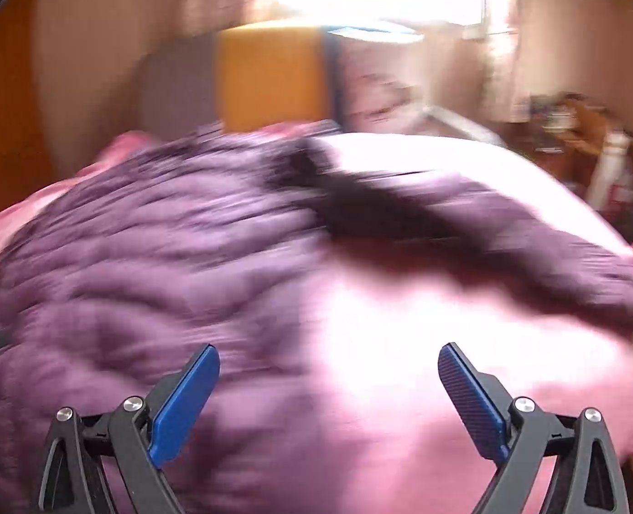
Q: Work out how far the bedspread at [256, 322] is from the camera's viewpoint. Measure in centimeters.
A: 15.5
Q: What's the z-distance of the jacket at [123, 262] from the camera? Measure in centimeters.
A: 19.1
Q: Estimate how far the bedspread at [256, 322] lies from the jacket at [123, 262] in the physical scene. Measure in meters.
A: 0.134
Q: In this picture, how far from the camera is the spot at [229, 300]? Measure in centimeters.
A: 16.8
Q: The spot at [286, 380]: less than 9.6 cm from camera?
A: No
